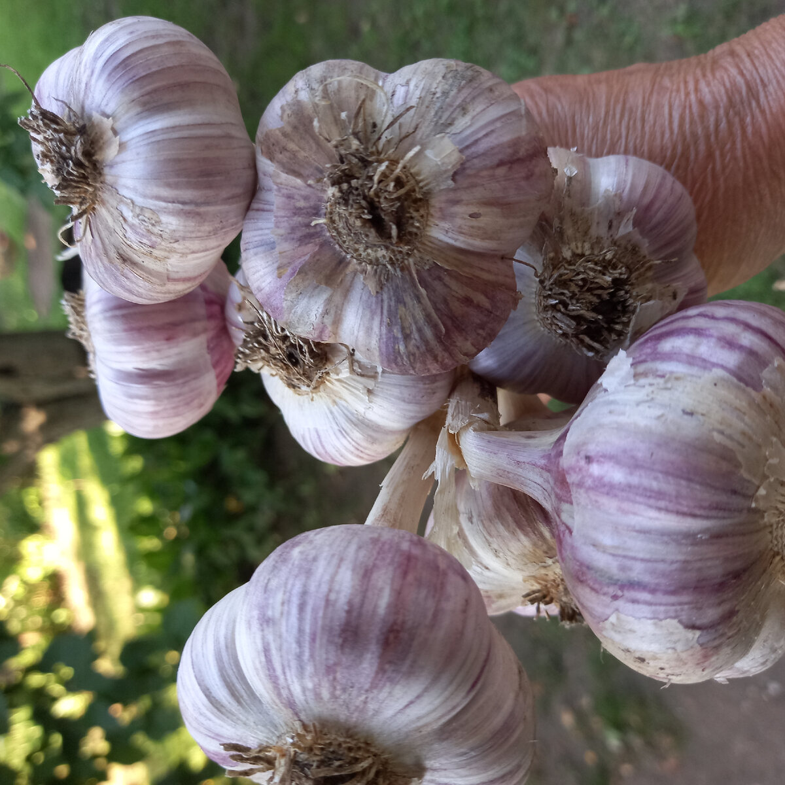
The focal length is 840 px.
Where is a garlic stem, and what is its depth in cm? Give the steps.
Pixel: (409, 479)
Opposite edges: (388, 526), (439, 411)
Apparent span = sqrt((439 - 388)^2 + (526 - 411)^2) = 126 px
Actual span: about 2.3 cm
Distance from the camera = focal length * actual span / apparent span = 840 * 2.3 / 126 = 15.3 cm
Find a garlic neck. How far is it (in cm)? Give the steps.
Pixel: (515, 460)
Opposite edges: (458, 439), (556, 475)
Apparent span = sqrt((556 - 458)^2 + (475 - 439)^2) = 104 px
Actual span: about 1.6 cm
Distance from the camera = focal length * actual span / apparent span = 840 * 1.6 / 104 = 12.9 cm
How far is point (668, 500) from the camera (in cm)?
10.6
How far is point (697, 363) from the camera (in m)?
0.11
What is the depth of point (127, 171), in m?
0.12
